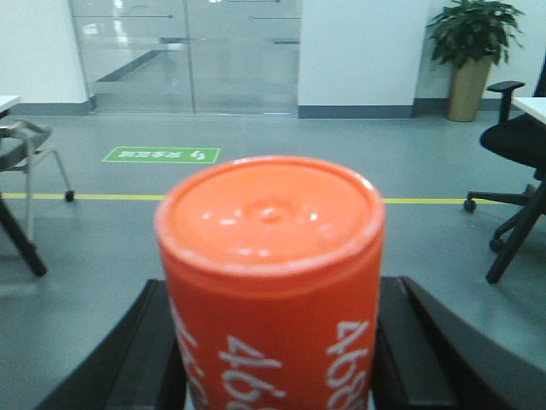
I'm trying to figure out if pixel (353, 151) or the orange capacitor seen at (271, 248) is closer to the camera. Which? orange capacitor seen at (271, 248)
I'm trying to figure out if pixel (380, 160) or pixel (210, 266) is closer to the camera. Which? pixel (210, 266)
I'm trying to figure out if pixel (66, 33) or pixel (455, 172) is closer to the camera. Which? pixel (455, 172)
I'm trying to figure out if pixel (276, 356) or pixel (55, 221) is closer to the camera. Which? pixel (276, 356)
